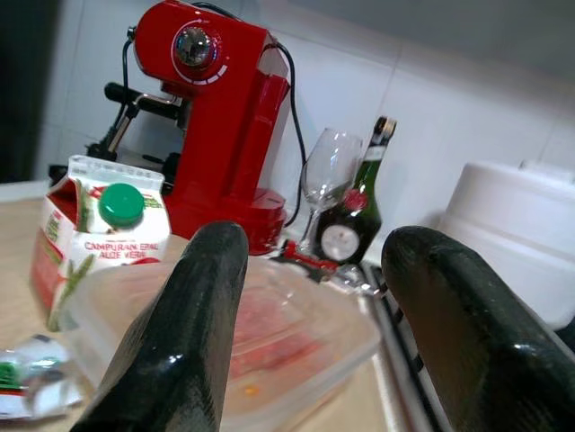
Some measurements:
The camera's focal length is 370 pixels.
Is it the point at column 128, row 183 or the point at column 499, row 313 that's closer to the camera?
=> the point at column 499, row 313
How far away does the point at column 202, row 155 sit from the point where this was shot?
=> 47 cm
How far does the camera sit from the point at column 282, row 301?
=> 29 cm
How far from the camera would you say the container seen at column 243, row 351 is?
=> 21 cm
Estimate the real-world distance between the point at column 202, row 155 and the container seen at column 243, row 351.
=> 31 cm
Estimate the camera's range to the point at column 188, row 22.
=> 44 cm
